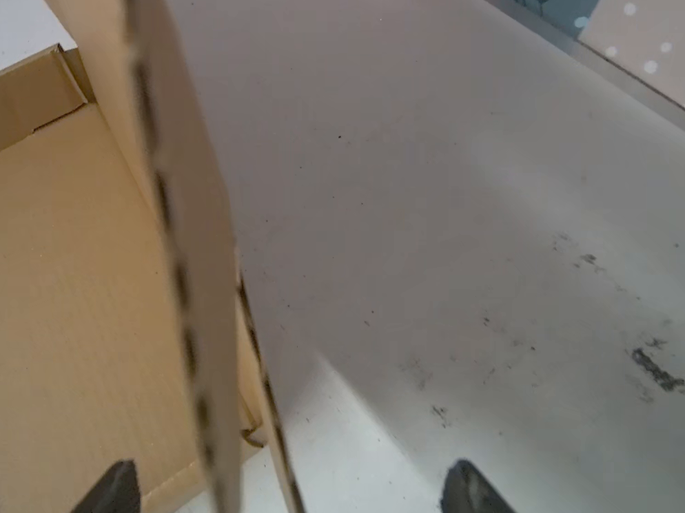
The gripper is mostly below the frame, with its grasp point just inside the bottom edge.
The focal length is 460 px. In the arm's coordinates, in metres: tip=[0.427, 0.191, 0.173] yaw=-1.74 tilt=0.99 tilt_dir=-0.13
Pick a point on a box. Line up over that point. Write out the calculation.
Box: at (48, 335)
Going straight down, the gripper lands at: (310, 498)
Error right in the picture ≈ -0.161 m
Error up in the picture ≈ 0.080 m
Picture right, in the arm's axes = (cos(yaw), sin(yaw)) = (cos(-1.74), sin(-1.74)) = (-0.168, -0.986)
Picture up, in the arm's axes = (-sin(yaw), cos(yaw)) = (0.986, -0.168)
Move = error right × picture right + error up × picture up = -0.161 × (-0.168, -0.986) + 0.080 × (0.986, -0.168) = (0.106, 0.145) m
Target = tip + move = (0.427, 0.191) + (0.106, 0.145) = (0.533, 0.336) m
Length of the move = √(0.106² + 0.145²) = 0.180 m
Lined up before moving (within 0.02 m)? 0.180 ≥ 0.02, so no
